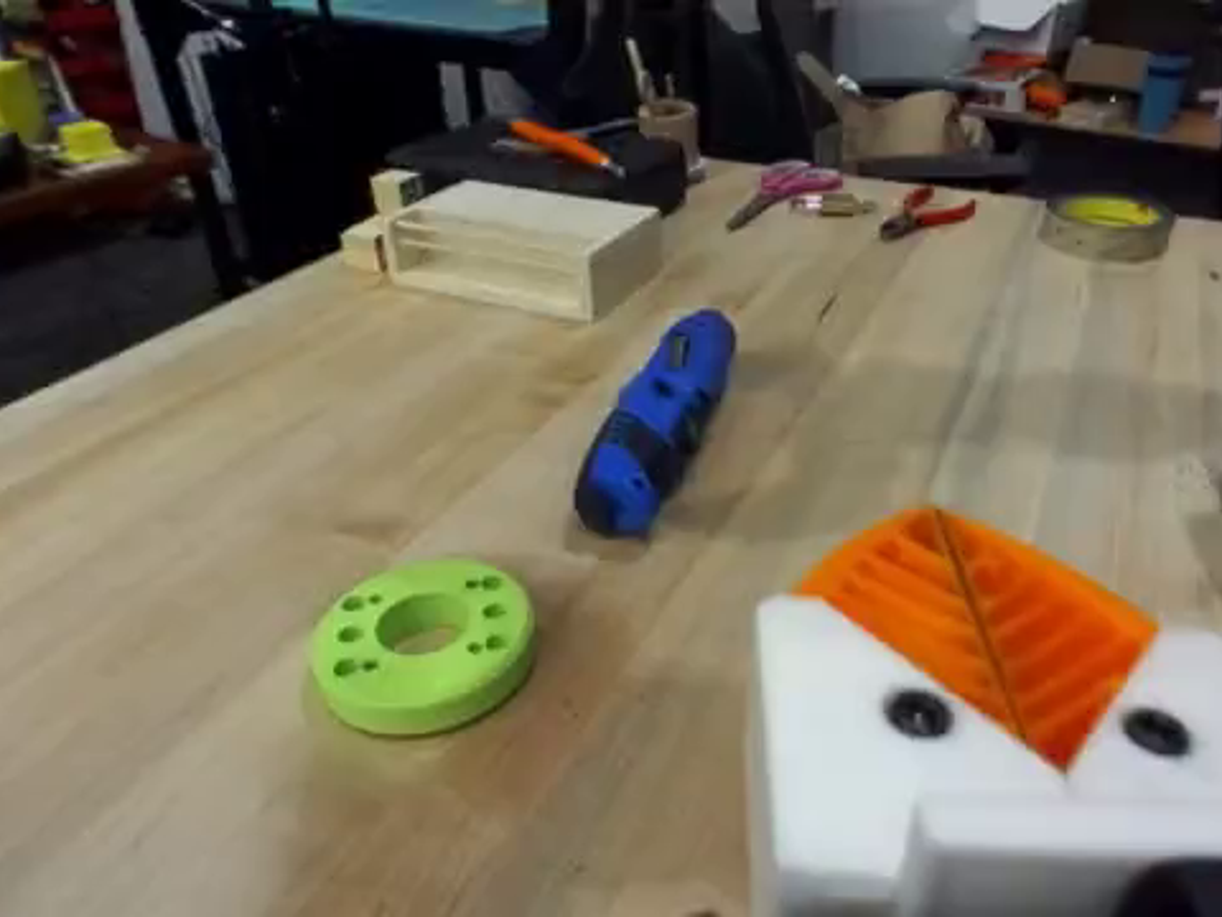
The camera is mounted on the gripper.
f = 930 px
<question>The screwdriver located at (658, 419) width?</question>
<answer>around 0.050 metres</answer>
